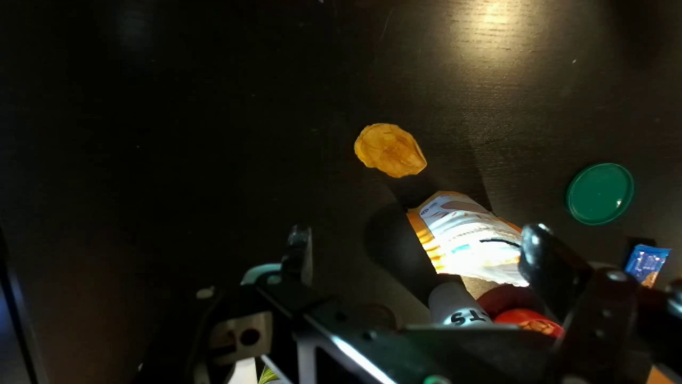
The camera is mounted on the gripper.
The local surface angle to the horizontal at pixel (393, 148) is 3°.
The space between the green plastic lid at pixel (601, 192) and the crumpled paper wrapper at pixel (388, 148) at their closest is 20.6 cm.
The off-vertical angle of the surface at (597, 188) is 89°.
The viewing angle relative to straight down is 19°.
